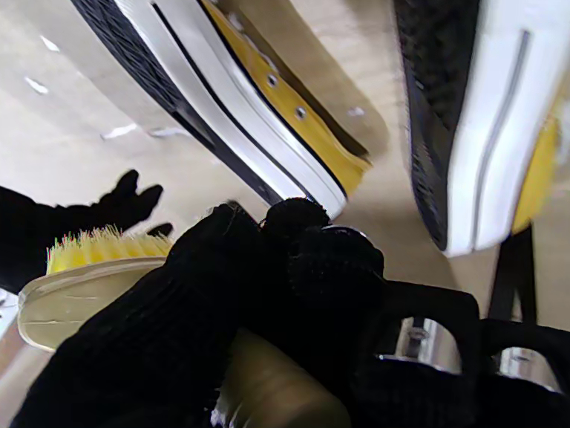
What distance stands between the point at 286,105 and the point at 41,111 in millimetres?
336

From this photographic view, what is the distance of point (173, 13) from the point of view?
0.20 m

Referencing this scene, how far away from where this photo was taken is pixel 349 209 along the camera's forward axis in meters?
0.37

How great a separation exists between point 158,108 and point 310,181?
18.0cm

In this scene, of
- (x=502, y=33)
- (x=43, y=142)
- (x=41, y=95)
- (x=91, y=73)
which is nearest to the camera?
(x=502, y=33)

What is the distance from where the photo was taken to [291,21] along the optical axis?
0.756 feet

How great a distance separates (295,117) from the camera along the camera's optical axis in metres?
0.24

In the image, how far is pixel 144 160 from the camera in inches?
17.97

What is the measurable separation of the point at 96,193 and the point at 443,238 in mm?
528

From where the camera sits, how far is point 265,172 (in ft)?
0.82

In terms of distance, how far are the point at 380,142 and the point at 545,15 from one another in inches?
7.04

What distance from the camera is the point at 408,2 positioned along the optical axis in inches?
5.83

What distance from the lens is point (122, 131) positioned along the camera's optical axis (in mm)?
416

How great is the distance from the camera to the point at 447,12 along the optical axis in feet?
0.40

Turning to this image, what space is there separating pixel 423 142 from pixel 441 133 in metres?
0.03

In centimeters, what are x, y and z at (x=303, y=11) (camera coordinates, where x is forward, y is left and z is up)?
(22.2, -1.0, 10.7)

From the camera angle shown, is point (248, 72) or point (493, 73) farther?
point (248, 72)

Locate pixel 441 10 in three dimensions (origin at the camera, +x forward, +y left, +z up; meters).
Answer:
(0.126, -0.048, 0.062)

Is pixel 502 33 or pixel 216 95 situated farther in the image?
pixel 216 95

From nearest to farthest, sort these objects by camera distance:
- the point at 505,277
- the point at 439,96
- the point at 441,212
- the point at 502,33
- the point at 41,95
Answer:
the point at 502,33 < the point at 439,96 < the point at 441,212 < the point at 505,277 < the point at 41,95

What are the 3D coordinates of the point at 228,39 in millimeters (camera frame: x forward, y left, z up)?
(214, 28, 89)

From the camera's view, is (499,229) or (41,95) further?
(41,95)

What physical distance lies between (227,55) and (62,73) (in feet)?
0.75
